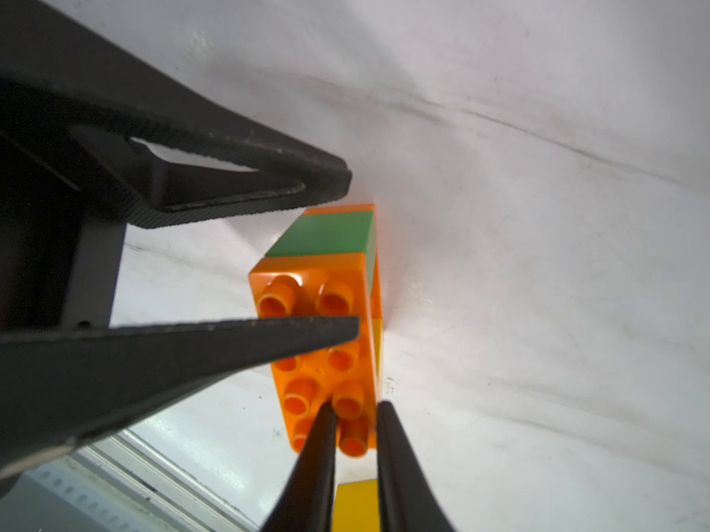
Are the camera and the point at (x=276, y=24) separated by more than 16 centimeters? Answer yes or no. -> No
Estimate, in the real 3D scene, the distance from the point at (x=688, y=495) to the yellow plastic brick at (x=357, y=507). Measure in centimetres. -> Around 19.1 centimeters
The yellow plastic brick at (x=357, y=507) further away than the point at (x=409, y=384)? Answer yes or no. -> Yes
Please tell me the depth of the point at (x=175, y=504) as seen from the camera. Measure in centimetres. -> Around 25.1 centimeters
